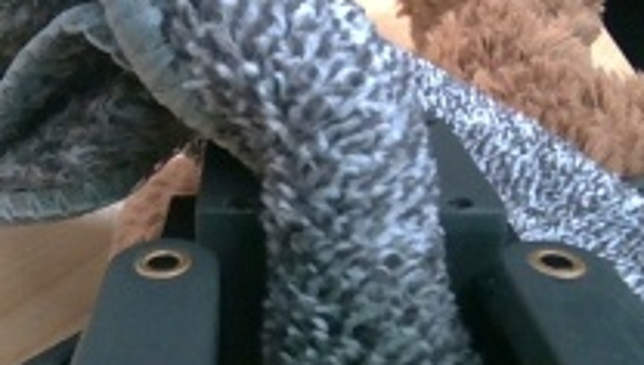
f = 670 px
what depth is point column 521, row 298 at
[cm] 7.2 cm.
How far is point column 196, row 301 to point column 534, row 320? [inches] 1.3 in.
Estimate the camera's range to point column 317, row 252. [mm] 77 mm.
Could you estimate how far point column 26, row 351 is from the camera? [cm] 16.2 cm.
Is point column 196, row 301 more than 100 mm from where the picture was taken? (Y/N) N.
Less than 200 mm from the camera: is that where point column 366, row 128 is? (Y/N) Y.
